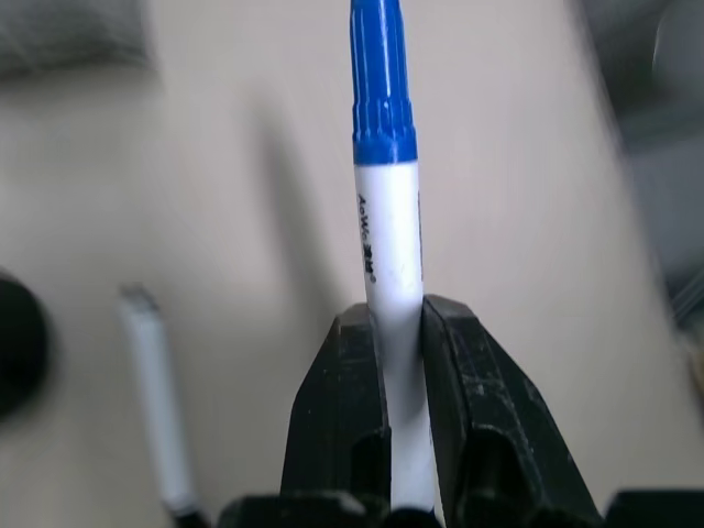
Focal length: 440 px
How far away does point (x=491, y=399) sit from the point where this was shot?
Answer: 6.5 cm
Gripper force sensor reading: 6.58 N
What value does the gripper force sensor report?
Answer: 6.58 N
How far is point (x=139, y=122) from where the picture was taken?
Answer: 13.7 cm
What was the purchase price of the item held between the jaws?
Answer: The purchase price cannot be determined from the photograph.
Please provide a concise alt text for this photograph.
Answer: A black robotic gripper holds a white marker with a blue cap above a pale surface.
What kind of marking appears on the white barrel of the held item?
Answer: Dark printed lettering runs lengthwise along the barrel.
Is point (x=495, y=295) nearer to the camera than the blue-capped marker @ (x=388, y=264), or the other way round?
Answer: the blue-capped marker @ (x=388, y=264)
